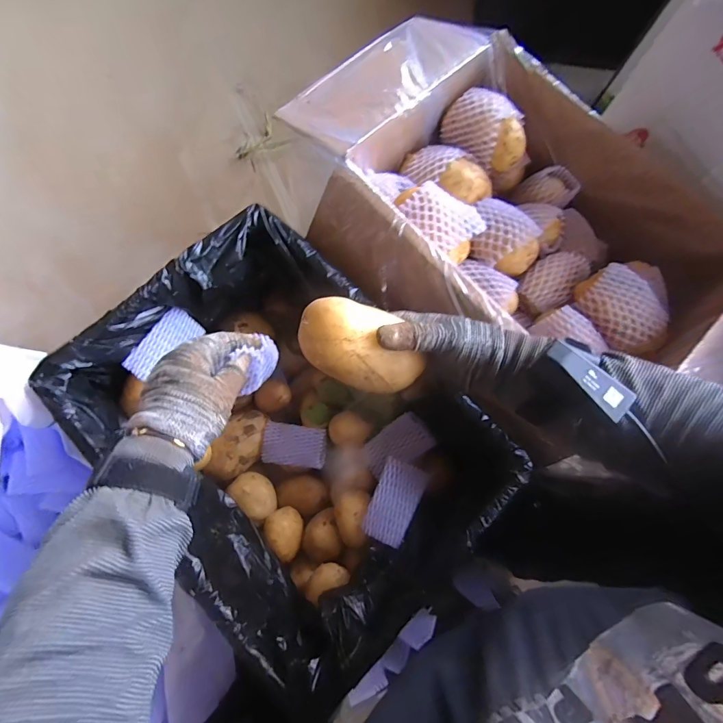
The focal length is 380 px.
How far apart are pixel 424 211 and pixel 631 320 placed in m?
0.28

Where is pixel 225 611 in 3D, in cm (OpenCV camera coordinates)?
(-13.6, 25.0, 38.3)

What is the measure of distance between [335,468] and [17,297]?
0.71m

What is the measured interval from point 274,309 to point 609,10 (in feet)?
2.95

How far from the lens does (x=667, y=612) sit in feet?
0.68

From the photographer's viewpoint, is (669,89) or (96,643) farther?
(669,89)

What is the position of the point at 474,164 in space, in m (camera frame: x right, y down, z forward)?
(0.152, -0.266, 0.519)

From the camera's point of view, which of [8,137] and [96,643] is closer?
[96,643]

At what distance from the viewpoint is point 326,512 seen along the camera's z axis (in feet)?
1.77

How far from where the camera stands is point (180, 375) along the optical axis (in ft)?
1.01

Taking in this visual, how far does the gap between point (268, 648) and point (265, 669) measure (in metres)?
0.02

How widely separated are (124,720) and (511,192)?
710 millimetres

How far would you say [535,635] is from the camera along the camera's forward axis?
223 millimetres

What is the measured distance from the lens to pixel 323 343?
32.3 centimetres

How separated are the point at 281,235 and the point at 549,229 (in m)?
0.36

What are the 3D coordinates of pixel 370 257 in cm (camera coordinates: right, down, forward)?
(1.1, -13.0, 48.0)

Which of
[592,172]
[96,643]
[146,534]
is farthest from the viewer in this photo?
[592,172]

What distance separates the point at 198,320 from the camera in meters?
0.53

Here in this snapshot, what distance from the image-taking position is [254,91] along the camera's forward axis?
3.015ft

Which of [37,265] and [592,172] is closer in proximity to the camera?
[592,172]

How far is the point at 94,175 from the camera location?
2.740 feet

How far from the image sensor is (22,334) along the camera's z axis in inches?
27.81

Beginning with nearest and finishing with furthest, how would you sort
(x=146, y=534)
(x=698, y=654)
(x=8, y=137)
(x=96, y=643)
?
(x=698, y=654)
(x=96, y=643)
(x=146, y=534)
(x=8, y=137)
